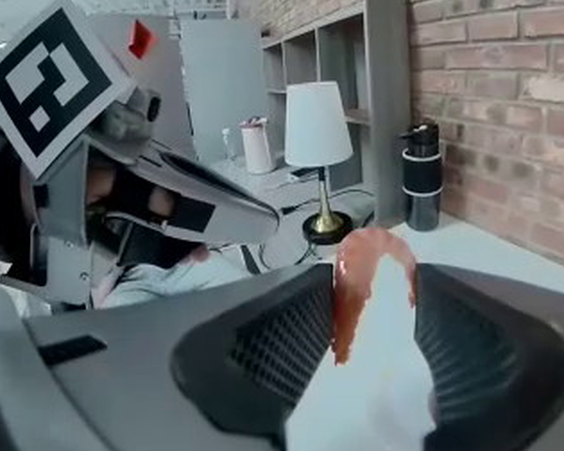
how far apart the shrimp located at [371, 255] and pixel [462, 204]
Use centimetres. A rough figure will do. Best guess: 58 centimetres.
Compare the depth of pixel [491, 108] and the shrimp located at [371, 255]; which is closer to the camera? Going with the shrimp located at [371, 255].
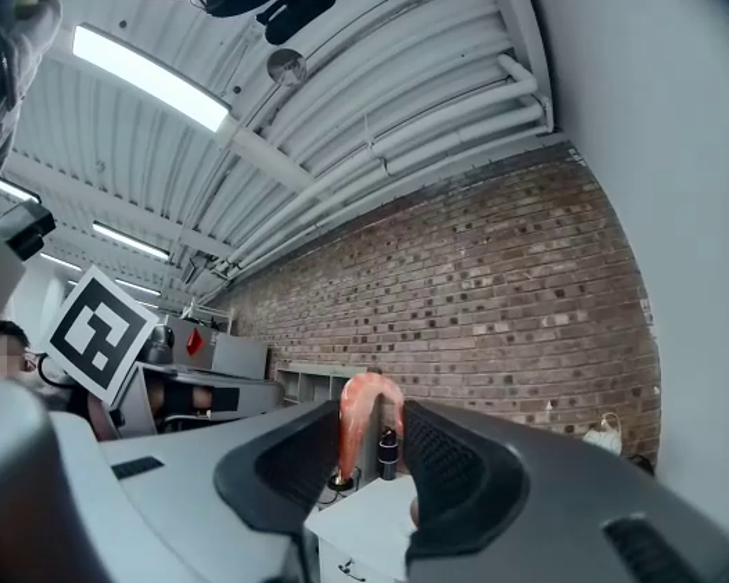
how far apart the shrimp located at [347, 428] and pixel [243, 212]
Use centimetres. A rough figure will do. Best guess: 266 centimetres.
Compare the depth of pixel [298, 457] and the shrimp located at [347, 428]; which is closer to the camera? Going with pixel [298, 457].
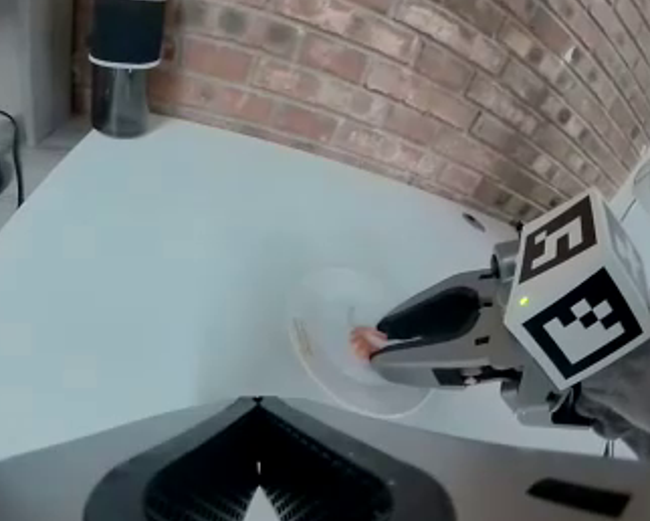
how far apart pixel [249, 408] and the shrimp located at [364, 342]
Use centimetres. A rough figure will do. Best guess: 18 centimetres.
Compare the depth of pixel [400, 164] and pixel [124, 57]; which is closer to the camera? Going with pixel [124, 57].
